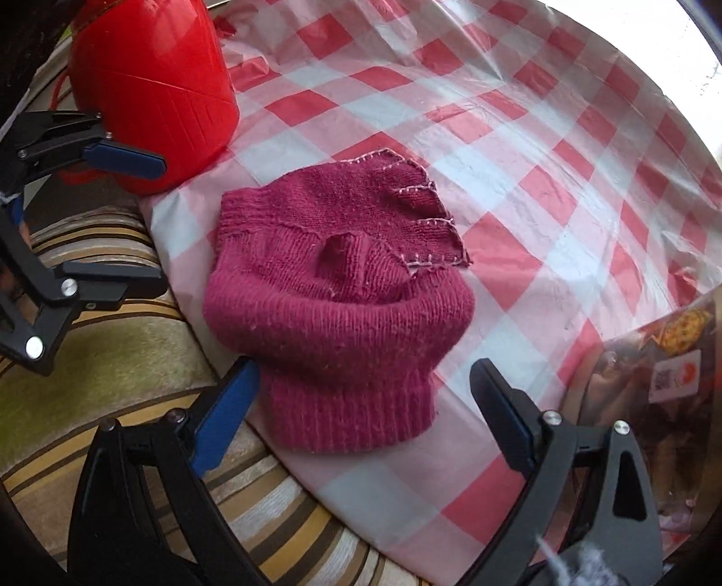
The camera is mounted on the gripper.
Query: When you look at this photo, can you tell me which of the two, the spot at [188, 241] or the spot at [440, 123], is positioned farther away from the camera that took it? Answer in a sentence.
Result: As for the spot at [188, 241] and the spot at [440, 123], the farther away is the spot at [440, 123].
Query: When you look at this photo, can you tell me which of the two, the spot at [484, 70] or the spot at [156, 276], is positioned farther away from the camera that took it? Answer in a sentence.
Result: As for the spot at [484, 70] and the spot at [156, 276], the farther away is the spot at [484, 70].
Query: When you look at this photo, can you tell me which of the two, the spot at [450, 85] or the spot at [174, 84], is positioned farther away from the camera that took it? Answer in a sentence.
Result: As for the spot at [450, 85] and the spot at [174, 84], the farther away is the spot at [450, 85].
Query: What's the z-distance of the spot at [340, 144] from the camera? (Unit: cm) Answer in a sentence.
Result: The depth of the spot at [340, 144] is 20.5 centimetres.
